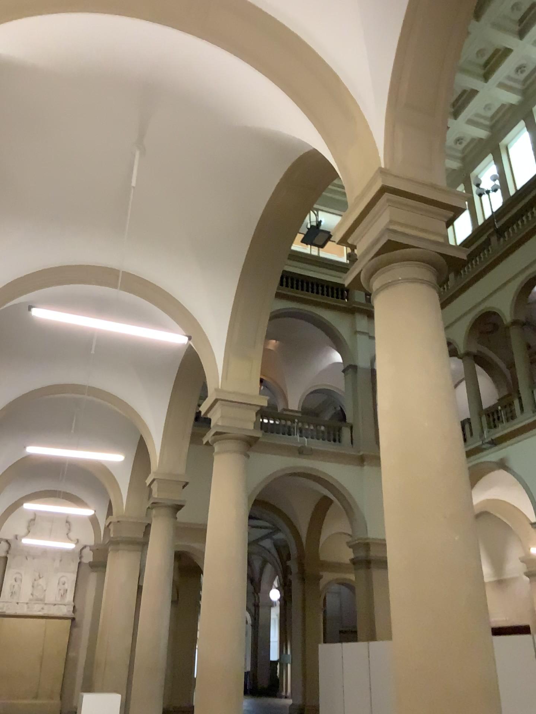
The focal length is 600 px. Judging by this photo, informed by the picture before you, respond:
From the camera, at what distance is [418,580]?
3.26 meters

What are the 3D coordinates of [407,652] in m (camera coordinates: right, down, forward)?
(0.72, 1.56, 3.12)

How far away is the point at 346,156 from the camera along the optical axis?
459cm

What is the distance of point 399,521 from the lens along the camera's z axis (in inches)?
135

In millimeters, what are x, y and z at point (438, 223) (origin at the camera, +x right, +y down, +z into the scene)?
(1242, -970, 4395)

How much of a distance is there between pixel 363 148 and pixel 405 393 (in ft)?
6.62

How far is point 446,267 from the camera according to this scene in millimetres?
4391

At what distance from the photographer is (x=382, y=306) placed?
4188mm

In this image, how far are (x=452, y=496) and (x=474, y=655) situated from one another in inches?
32.4

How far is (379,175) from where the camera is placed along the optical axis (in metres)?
4.46

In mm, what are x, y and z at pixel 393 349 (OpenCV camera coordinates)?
(824, -43, 3959)

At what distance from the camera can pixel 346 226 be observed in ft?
15.0

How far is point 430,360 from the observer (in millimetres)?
3869

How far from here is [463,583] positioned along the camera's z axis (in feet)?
10.6
